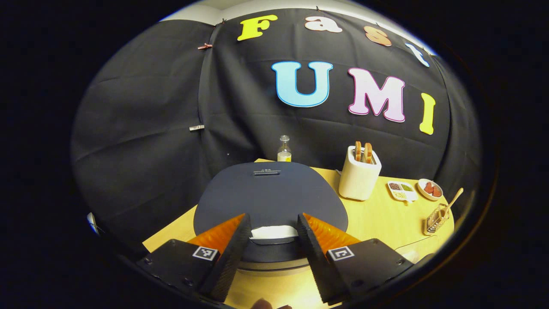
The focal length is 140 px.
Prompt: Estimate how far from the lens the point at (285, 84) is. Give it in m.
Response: 0.653 meters, roughly.

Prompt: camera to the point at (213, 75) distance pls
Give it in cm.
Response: Somewhere near 70.7 centimeters.

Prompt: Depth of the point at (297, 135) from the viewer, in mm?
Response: Roughly 746 millimeters.

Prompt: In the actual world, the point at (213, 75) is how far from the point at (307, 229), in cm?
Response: About 103.1 centimeters.

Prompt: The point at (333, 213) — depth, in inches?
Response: That's 6.4 inches.

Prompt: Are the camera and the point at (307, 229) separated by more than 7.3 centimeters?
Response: Yes

